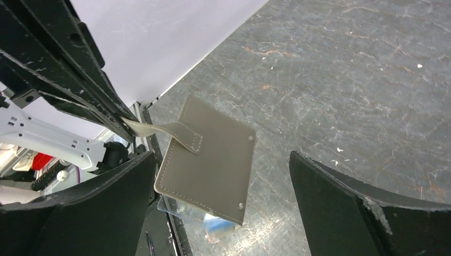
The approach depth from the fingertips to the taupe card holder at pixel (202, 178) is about 0.8 cm.
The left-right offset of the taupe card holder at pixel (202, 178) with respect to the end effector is 1.7 cm to the left.
